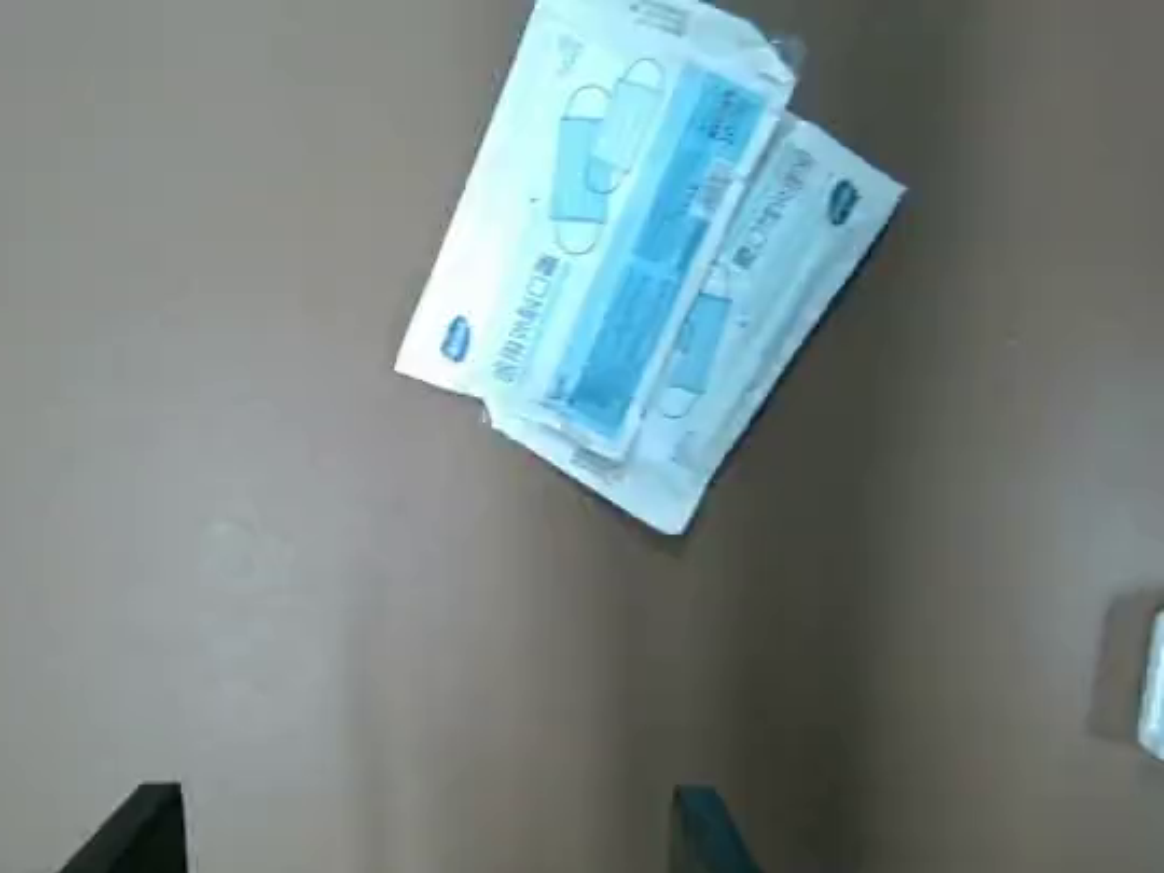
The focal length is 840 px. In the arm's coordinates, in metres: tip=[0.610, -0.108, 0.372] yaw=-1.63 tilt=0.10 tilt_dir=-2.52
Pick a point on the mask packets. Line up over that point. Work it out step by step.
Mask packets: at (647, 259)
Spot straight below the gripper: (435, 486)
Error right in the picture ≈ 0.122 m
Error up in the picture ≈ 0.133 m
Picture right, in the arm's axes = (cos(yaw), sin(yaw)) = (cos(-1.63), sin(-1.63)) = (-0.059, -0.998)
Picture up, in the arm's axes = (-sin(yaw), cos(yaw)) = (0.998, -0.059)
Move = error right × picture right + error up × picture up = 0.122 × (-0.059, -0.998) + 0.133 × (0.998, -0.059) = (0.126, -0.130) m
New position = tip + move = (0.610, -0.108) + (0.126, -0.130) = (0.736, -0.238) m
Length of the move = √(0.126² + (-0.130)²) = 0.181 m
Lined up already (within 0.02 m)? 0.181 ≥ 0.02, so no
